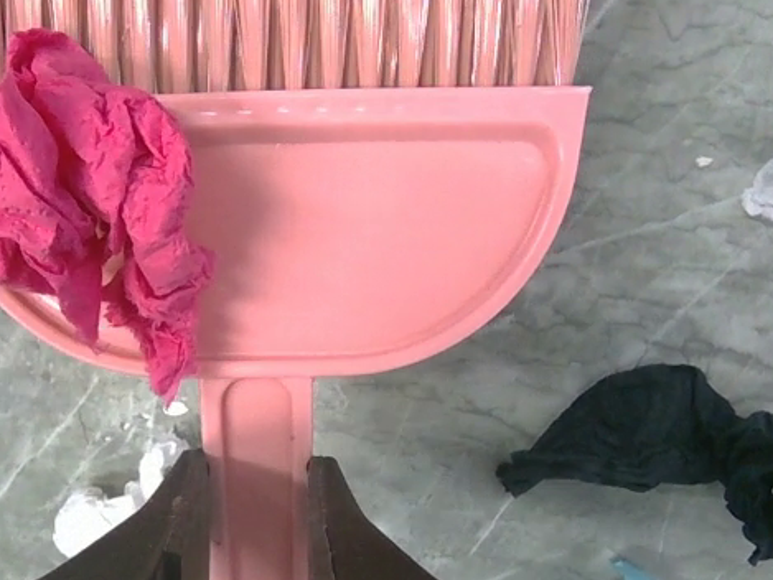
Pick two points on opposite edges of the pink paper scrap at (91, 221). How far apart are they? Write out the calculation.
Physical size ≈ 3.4 cm
Edge pixels: (52, 295), (157, 101)
Size in pixels = √((157 - 52)² + (295 - 101)²) = 221 px
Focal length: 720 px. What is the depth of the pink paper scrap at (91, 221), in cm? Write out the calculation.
Distance from the camera = focal length · physical size / size in pixels = 720 · 3.4 / 221 = 11.1 cm
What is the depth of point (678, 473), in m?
0.199
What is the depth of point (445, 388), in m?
0.220
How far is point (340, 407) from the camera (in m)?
0.226
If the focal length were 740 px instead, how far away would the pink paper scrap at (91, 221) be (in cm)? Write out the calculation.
Distance from the camera = focal length · physical size / size in pixels = 740 · 3.4 / 221 = 11.4 cm
